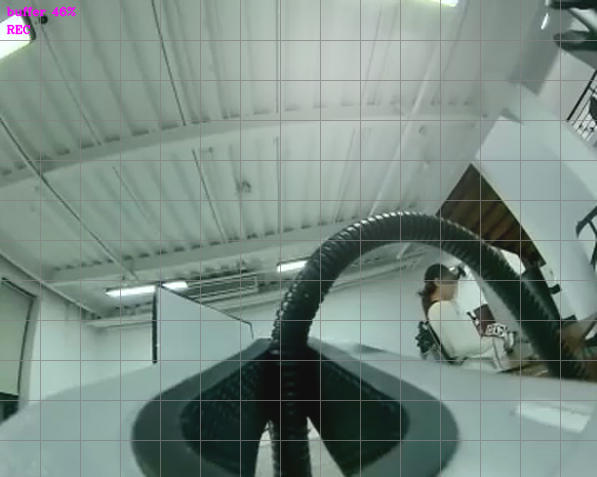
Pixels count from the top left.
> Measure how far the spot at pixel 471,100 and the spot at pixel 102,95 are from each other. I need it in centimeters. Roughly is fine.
336 centimetres
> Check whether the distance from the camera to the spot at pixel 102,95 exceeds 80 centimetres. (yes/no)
Yes
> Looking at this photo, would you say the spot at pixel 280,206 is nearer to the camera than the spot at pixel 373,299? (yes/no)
Yes
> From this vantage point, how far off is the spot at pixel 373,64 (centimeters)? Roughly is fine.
164 centimetres
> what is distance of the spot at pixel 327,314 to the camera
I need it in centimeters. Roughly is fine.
427 centimetres
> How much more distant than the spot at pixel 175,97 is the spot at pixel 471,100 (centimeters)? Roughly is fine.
67 centimetres
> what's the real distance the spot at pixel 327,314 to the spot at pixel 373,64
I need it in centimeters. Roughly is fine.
376 centimetres
